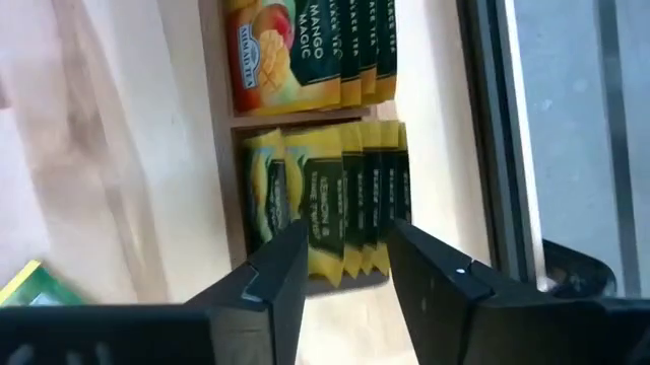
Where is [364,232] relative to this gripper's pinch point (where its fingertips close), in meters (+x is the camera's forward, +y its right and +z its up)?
(0.029, 0.007, -0.003)

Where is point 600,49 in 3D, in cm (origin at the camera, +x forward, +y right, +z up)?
(123.2, 104.9, 49.8)

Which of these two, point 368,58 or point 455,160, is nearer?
point 368,58

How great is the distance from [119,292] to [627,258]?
1827mm

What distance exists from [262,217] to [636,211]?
177.7 cm

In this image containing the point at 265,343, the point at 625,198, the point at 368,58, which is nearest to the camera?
the point at 265,343

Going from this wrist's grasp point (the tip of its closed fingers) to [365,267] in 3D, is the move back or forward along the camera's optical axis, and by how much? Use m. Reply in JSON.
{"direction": "forward", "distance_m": 0.031}

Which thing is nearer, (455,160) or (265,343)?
(265,343)

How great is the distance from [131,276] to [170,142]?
8.4 cm

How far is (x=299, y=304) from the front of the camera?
0.280 feet

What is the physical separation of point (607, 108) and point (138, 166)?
1642 millimetres

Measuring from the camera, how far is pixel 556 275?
233 mm

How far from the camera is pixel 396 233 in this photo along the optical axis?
99mm

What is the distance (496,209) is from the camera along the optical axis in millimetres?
223

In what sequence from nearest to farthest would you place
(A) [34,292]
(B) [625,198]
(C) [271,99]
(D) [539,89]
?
(C) [271,99] → (A) [34,292] → (D) [539,89] → (B) [625,198]

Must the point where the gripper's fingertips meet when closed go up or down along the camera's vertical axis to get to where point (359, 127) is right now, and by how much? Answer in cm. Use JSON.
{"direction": "up", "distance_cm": 4.1}

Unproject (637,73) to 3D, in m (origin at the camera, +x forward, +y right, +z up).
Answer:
(1.271, 1.222, 0.418)

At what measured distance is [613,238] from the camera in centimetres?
133.7

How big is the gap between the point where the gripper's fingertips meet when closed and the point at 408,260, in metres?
0.025

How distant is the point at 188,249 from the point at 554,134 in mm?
1423

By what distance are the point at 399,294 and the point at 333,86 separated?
9.1cm

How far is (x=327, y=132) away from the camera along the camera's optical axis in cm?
13.9

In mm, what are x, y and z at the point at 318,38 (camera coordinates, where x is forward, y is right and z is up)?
(145, -2, 63)

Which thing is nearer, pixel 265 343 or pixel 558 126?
pixel 265 343

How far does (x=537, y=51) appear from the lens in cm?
118.6

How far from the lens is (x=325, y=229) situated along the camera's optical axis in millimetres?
137

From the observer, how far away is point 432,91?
22.0 cm
